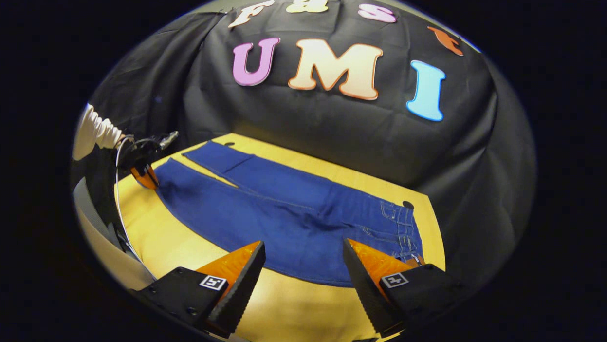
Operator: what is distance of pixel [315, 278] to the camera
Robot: The camera is 23.3 centimetres from pixel [315, 278].
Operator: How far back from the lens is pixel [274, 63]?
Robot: Approximately 51.0 centimetres.
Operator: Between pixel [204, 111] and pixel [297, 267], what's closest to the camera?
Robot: Pixel [297, 267].
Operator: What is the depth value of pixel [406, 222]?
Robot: Pixel [406, 222] sits about 38.1 centimetres away.
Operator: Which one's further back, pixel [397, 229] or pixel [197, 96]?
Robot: It would be pixel [197, 96].
